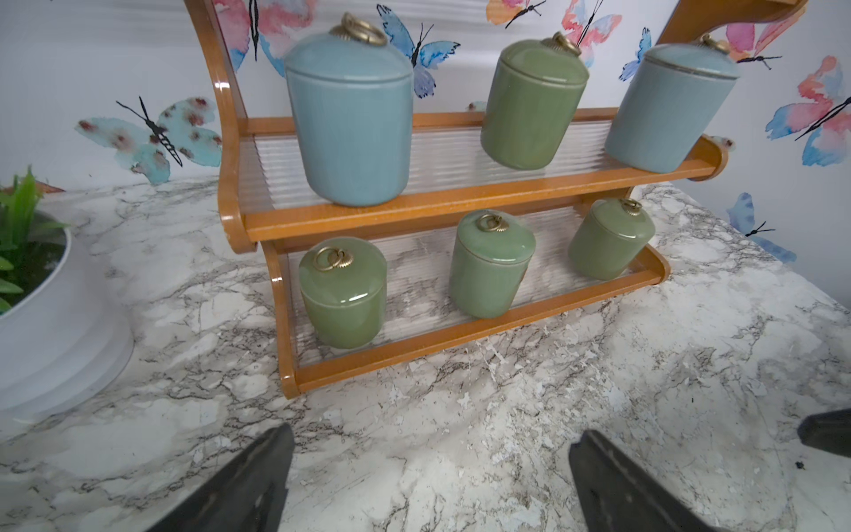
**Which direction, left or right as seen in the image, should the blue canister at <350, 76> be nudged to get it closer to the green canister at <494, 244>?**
right

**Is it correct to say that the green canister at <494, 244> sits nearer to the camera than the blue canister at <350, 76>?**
no

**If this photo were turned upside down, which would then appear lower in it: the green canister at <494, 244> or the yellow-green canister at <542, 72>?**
the yellow-green canister

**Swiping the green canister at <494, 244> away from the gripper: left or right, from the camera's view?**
right

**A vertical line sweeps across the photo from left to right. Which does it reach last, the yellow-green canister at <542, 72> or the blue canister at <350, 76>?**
the yellow-green canister

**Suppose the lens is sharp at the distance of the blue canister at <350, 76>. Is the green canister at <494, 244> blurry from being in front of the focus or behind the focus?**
behind the focus

